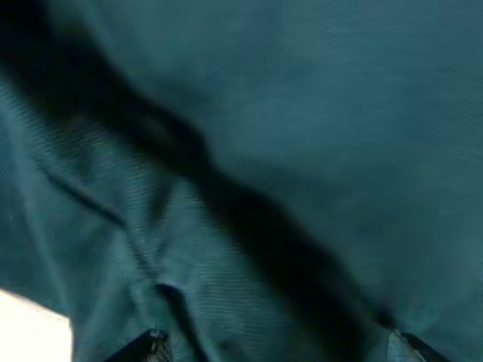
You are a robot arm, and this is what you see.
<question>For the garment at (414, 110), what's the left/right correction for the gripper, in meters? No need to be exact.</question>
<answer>right 0.03</answer>
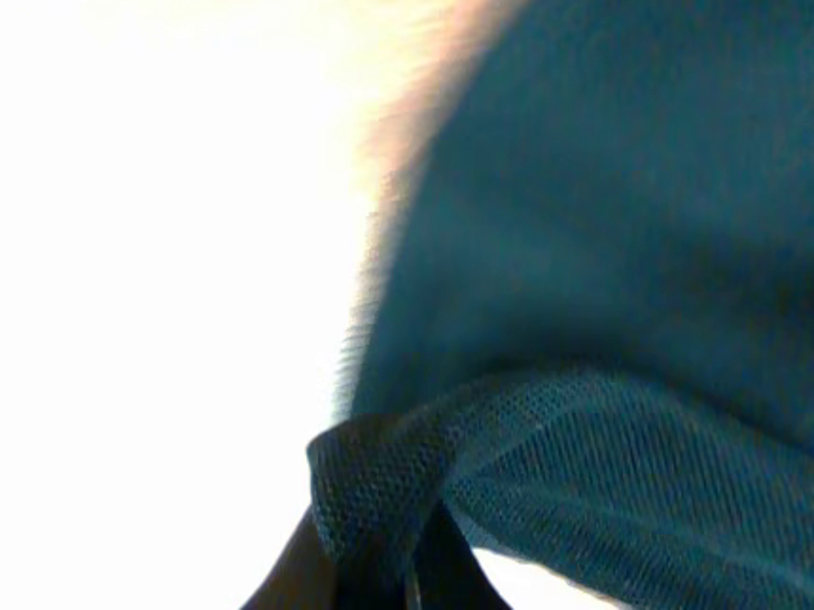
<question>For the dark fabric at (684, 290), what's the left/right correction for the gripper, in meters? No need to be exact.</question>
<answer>right 0.07</answer>
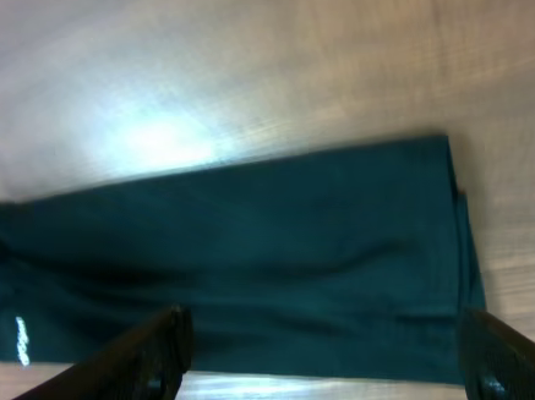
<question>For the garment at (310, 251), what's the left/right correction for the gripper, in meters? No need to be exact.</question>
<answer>left 0.01</answer>
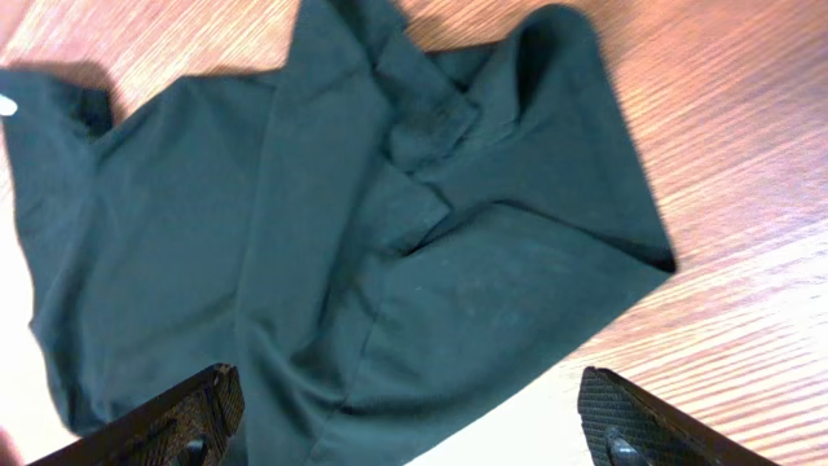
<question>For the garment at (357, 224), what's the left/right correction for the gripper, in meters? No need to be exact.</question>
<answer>left 0.04</answer>
